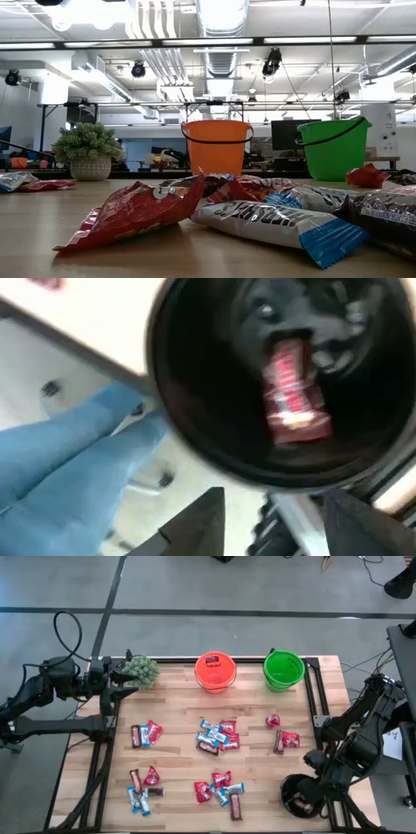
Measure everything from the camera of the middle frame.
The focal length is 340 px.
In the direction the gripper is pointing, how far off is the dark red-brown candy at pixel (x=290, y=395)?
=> 5.6 in
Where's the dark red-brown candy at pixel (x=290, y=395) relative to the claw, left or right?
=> right
